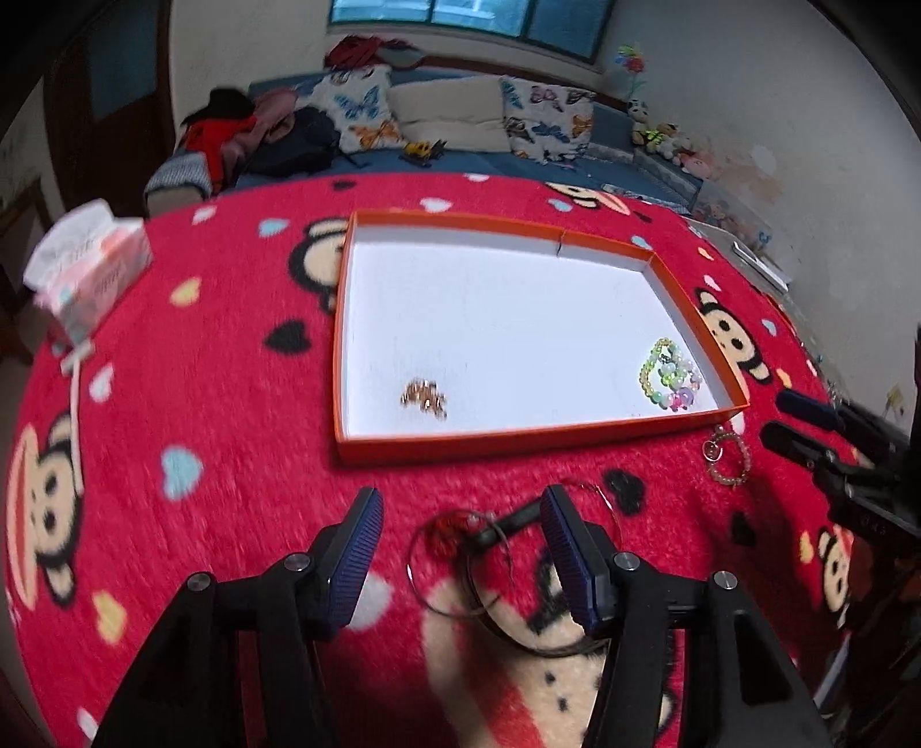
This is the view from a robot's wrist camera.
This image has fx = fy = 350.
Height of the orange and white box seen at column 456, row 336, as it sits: 30mm
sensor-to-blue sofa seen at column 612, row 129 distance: 1580mm
